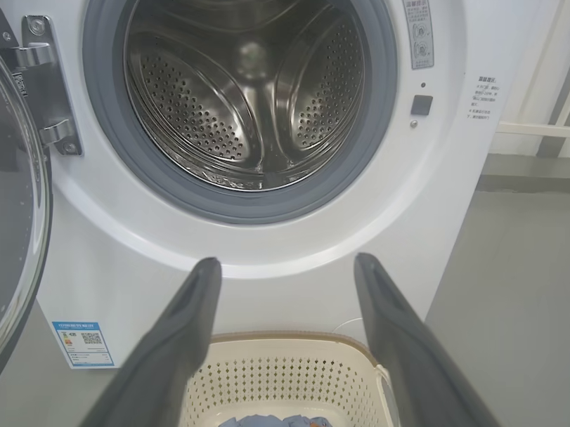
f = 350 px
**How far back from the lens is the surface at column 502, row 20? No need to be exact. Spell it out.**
Thirty-two centimetres

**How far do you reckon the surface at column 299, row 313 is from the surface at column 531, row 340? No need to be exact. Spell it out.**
Forty-eight centimetres

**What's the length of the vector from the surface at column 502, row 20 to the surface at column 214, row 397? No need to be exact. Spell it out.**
Fifty-nine centimetres

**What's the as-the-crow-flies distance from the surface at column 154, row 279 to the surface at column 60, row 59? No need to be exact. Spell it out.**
Twenty-seven centimetres

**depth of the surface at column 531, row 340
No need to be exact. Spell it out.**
Sixty-four centimetres

